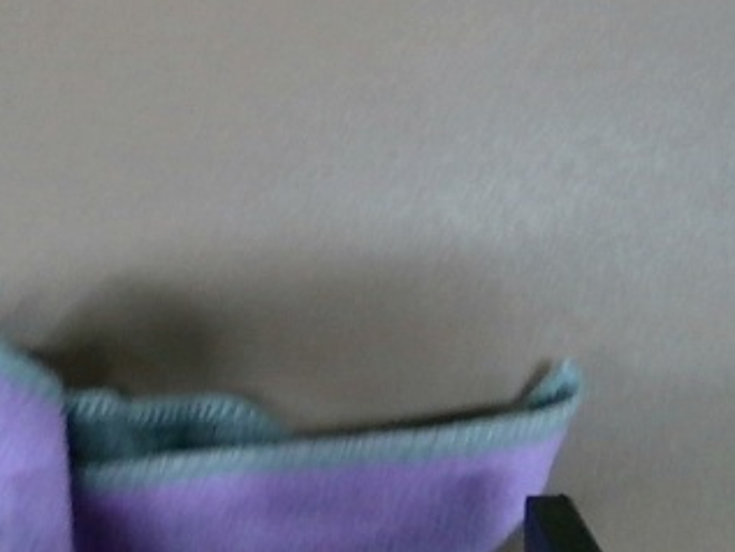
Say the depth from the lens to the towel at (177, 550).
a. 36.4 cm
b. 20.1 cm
b

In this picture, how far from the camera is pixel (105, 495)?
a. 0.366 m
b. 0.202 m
b

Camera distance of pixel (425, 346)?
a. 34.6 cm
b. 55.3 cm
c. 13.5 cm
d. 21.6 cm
d

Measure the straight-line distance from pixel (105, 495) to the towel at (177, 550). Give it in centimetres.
2.0 cm

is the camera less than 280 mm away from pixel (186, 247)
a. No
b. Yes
b

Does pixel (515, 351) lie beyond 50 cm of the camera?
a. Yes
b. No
b

